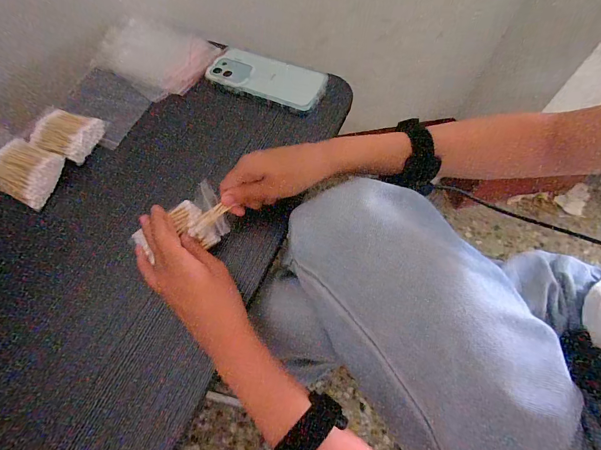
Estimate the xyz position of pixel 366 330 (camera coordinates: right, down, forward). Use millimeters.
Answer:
(58, 92, 278)

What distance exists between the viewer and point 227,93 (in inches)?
17.22

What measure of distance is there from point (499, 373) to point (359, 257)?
14.2cm

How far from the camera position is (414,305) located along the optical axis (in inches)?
10.25

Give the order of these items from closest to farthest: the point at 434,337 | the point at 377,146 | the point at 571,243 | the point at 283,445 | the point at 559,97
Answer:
the point at 283,445, the point at 434,337, the point at 377,146, the point at 559,97, the point at 571,243

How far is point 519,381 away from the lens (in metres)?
0.257

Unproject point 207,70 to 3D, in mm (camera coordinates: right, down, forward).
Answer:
(-133, -220, 448)

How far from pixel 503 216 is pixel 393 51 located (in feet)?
1.783

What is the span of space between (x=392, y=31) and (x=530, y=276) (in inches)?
19.55

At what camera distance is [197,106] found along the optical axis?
0.441 m

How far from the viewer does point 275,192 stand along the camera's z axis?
316 millimetres

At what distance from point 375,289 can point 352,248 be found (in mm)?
39

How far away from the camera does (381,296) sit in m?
0.267

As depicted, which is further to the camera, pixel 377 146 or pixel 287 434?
pixel 377 146

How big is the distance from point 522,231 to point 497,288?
0.695m

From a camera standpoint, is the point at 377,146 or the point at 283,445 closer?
the point at 283,445

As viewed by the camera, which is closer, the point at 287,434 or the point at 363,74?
the point at 287,434

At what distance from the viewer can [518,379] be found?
25.7 centimetres

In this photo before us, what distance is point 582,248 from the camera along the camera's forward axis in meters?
0.821

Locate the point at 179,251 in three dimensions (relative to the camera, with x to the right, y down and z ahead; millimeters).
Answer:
(-110, 24, 288)

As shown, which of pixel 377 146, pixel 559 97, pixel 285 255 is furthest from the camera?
pixel 559 97

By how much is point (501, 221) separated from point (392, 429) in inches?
30.26

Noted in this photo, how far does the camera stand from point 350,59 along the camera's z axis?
2.131 ft
